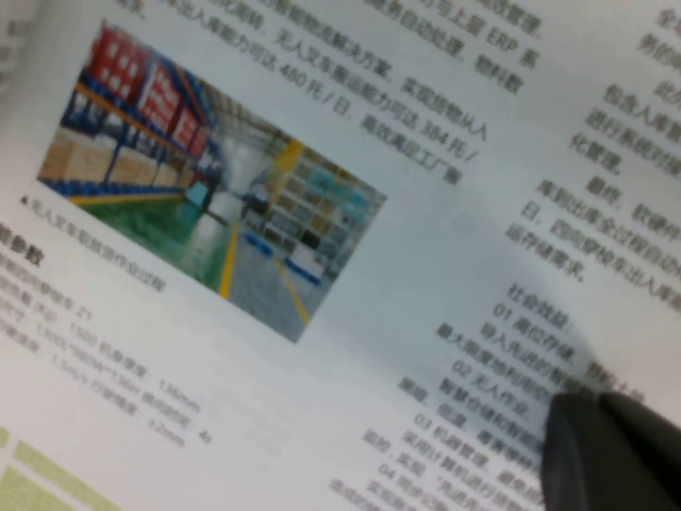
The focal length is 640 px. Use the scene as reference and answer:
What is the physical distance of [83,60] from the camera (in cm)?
12.7

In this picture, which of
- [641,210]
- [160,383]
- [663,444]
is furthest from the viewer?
[160,383]

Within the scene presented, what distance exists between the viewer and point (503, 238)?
11.8 cm

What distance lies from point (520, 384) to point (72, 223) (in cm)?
9.7

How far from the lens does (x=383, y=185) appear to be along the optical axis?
0.395ft

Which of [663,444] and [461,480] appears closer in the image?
[663,444]

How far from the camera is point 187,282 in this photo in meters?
0.134

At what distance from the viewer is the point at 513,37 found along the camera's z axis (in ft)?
0.361

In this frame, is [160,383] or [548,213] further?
[160,383]

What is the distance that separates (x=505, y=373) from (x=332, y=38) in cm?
7.0

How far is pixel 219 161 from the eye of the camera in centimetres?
12.6

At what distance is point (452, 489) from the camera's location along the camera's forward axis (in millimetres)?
131

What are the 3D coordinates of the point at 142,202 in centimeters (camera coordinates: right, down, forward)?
(-4.0, -1.4, 13.2)

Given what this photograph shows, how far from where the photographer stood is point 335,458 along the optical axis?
0.136m

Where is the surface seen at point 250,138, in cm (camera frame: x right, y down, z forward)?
(-1.6, -2.6, 12.4)

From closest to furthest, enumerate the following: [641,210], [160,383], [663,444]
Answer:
[663,444] < [641,210] < [160,383]

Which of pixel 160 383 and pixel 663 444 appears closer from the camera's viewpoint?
pixel 663 444

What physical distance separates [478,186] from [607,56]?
0.029 metres

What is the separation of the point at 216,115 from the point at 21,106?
4.2 cm

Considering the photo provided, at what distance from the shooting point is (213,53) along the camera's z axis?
4.78 inches

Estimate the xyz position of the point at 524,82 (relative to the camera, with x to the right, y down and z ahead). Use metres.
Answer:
(0.033, -0.033, 0.111)

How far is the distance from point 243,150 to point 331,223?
2.2 centimetres
